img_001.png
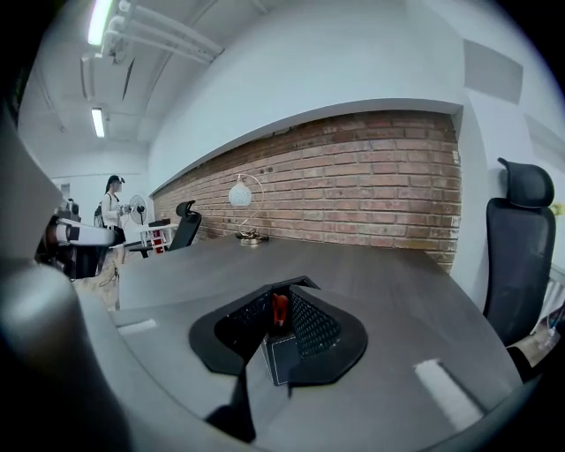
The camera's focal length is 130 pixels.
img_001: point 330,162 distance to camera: 24.9 inches
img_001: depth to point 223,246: 27.6 inches
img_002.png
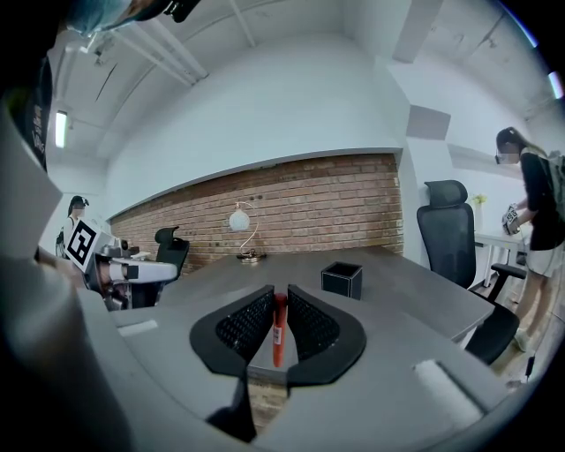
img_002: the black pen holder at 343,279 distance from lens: 11.5 inches
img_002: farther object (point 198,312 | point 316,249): point 316,249
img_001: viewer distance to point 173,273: 15.4 inches
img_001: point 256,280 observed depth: 15.0 inches
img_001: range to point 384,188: 20.5 inches
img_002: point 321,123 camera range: 29.4 inches
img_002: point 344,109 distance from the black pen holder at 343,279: 40.9 inches
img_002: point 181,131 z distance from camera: 39.4 inches
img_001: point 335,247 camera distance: 24.2 inches
